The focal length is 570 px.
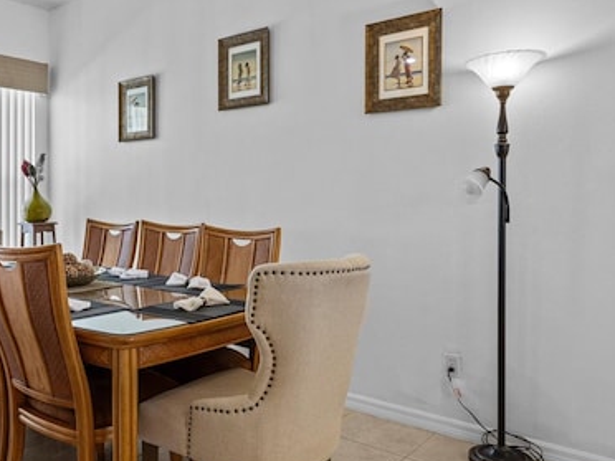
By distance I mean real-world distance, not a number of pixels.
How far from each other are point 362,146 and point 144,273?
1322 millimetres

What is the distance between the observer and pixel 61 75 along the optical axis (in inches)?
186

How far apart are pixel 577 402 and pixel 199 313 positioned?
1.66 m

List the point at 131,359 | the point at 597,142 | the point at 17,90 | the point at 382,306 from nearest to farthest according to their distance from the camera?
the point at 131,359, the point at 597,142, the point at 382,306, the point at 17,90

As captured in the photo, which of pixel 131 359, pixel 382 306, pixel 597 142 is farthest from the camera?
pixel 382 306

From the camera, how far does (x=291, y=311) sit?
151cm

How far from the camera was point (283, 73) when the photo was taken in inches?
132

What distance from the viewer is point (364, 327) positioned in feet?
10.2

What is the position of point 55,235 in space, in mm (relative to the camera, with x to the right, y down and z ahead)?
(-2147, 43, 4634)

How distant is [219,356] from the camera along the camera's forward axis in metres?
2.39

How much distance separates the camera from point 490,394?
2742 mm

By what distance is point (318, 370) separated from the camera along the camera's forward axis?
1.63m

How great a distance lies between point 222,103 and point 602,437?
8.76 ft

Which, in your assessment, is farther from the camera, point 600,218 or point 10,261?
point 600,218

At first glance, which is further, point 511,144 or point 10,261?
point 511,144

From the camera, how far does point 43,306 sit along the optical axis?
1.60 meters

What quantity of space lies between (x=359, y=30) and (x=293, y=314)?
204 cm

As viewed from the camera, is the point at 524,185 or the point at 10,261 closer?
the point at 10,261

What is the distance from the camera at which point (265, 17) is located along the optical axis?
3.43m

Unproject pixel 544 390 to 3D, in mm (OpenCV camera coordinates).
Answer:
(1013, 694, 2614)

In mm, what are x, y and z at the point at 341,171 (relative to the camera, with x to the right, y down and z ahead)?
(175, -326, 3160)

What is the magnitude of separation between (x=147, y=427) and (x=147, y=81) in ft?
9.56

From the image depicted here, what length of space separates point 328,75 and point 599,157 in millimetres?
1405
